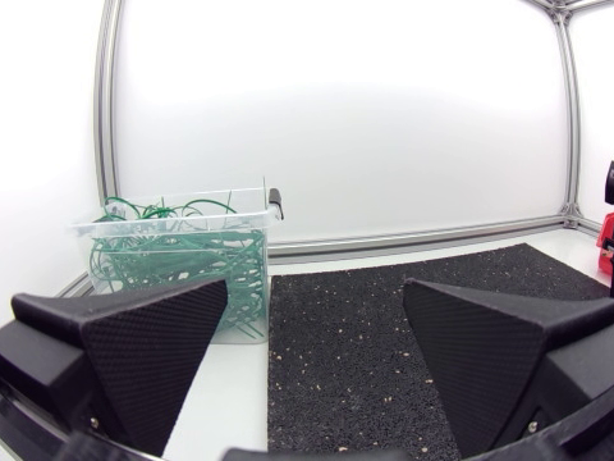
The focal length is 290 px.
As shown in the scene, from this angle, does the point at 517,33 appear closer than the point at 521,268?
No

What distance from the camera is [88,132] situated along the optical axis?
46.7cm

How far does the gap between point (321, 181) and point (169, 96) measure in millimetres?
386

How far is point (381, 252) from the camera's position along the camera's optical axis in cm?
62.4

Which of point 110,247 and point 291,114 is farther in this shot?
point 291,114

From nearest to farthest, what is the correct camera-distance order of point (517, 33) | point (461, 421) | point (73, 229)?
point (461, 421) → point (73, 229) → point (517, 33)

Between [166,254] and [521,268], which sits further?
[521,268]

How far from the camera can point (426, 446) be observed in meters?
0.176

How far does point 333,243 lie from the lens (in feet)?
2.012

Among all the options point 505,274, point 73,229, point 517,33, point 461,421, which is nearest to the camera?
point 461,421

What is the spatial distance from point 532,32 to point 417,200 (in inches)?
27.49

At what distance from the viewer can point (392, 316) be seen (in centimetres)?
37.6

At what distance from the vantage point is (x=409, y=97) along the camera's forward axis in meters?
0.575

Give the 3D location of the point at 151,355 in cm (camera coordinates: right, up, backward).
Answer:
(-4.4, -3.6, -6.8)

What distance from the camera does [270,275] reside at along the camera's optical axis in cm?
52.9

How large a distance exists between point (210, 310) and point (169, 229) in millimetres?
204

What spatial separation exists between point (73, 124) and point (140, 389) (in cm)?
59.9

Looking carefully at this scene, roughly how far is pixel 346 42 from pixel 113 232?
56.7cm

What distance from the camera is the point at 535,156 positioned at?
0.646 m

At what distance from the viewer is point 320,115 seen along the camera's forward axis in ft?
1.879

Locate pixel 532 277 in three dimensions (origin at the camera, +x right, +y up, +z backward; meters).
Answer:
(0.418, -0.096, -0.417)

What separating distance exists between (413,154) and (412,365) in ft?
1.580

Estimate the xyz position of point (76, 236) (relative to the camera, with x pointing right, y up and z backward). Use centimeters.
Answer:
(-29.0, -1.3, -28.0)
